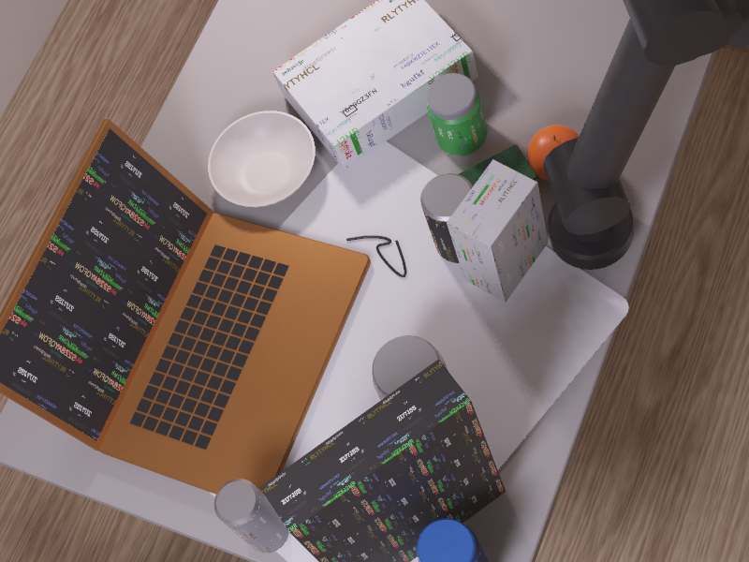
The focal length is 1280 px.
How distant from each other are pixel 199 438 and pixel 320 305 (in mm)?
226

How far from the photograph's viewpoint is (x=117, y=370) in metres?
1.62

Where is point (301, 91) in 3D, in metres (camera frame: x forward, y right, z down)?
(1.724, -0.098, -0.255)

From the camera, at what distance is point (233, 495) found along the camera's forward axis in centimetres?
141.6

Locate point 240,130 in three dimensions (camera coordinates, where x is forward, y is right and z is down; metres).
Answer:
(1.763, -0.185, -0.207)

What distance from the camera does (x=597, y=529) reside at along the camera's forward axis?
2.19 meters

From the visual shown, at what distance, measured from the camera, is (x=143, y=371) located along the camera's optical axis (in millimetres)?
1645

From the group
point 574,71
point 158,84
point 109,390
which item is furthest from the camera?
point 158,84

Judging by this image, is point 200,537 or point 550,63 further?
point 550,63

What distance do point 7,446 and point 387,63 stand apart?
0.71m

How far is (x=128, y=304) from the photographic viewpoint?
5.338 ft

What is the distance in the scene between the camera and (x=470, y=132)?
1656mm

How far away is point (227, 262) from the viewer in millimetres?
1689

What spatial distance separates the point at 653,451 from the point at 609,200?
88.2cm

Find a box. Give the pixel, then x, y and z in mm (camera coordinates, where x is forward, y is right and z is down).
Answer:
(498,229), at (1468, 142, -58)

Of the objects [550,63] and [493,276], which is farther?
[550,63]

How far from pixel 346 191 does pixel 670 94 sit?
44.6 centimetres

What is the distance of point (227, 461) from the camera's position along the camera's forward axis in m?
1.57
